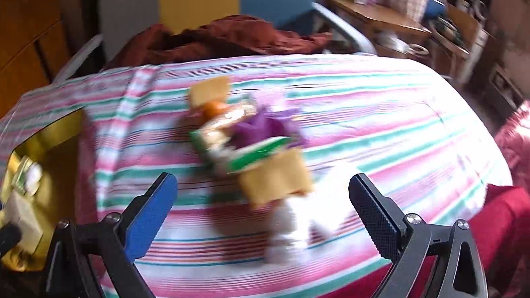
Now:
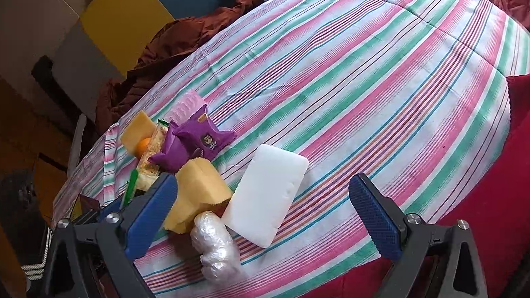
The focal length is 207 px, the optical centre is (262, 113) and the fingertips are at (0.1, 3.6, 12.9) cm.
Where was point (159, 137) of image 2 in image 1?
[245, 110]
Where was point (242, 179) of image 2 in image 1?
[322, 180]
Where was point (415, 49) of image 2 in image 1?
[438, 146]
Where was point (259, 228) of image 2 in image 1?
[328, 222]
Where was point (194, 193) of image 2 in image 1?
[297, 178]
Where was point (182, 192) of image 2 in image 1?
[283, 174]
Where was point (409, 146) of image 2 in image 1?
[423, 201]
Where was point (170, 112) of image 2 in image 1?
[241, 93]
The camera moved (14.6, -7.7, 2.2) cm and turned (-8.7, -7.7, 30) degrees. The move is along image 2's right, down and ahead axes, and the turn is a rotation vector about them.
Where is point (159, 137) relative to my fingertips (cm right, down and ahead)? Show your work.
Match in image 1: (245, 110)
Lens distortion: too large to triangulate
Depth ~ 26.8 cm
Right of the camera ~ -14.7 cm
Down from the camera ~ 3.4 cm
Offset = (right, down, depth) - fingertips = (-14.7, 3.4, 26.8) - (0.1, 3.6, 12.9) = (-14.8, -0.2, 13.9) cm
If I closed now, would that point be between the fingertips? no
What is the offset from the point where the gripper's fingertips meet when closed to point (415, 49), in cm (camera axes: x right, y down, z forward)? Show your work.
Match in image 1: (438, 146)
Lens distortion: too large to triangulate
Depth ~ 21.1 cm
Right of the camera ~ 20.6 cm
Down from the camera ~ -8.7 cm
Offset = (right, down, depth) - fingertips = (20.6, -8.7, 21.1) - (0.1, 3.6, 12.9) = (20.5, -12.3, 8.2) cm
If I closed now, would that point be between the fingertips? no
